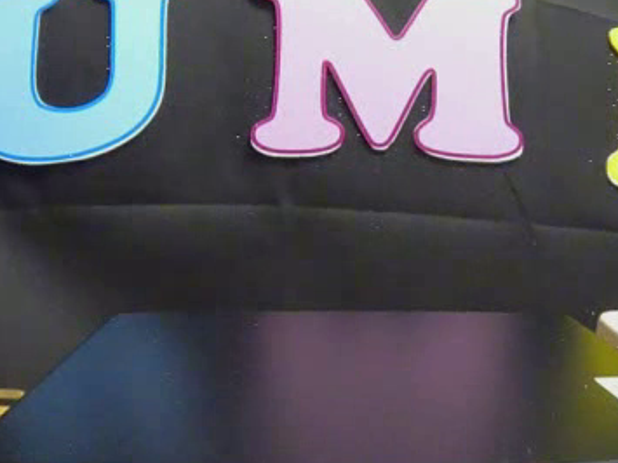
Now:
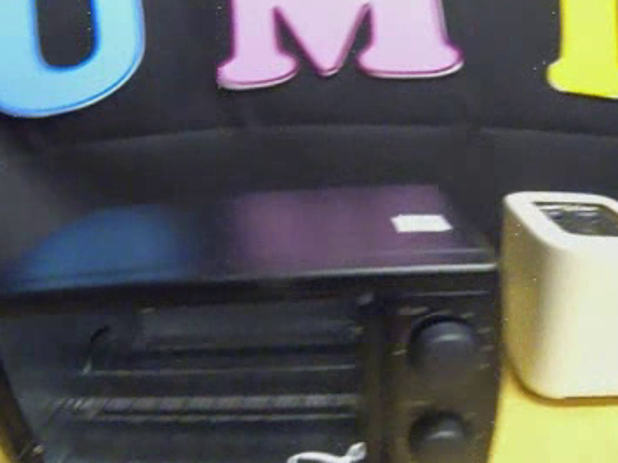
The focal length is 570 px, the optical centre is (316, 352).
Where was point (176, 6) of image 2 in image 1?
[208, 46]
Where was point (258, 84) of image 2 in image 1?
[298, 153]
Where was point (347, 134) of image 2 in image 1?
[394, 224]
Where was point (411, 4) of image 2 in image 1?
[477, 75]
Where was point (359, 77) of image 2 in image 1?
[413, 155]
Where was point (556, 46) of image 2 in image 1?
[616, 135]
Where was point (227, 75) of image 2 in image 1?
[262, 138]
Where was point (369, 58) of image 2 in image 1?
[427, 134]
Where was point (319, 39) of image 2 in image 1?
[373, 105]
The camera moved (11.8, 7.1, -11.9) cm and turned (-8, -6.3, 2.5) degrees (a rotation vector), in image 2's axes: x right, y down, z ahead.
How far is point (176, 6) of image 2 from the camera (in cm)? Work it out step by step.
Same point in image 1: (208, 46)
Lens distortion: too large to triangulate
Estimated depth ~ 67.4 cm
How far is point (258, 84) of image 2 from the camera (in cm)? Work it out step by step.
Same point in image 1: (298, 153)
Lens distortion: too large to triangulate
Estimated depth ~ 74.4 cm
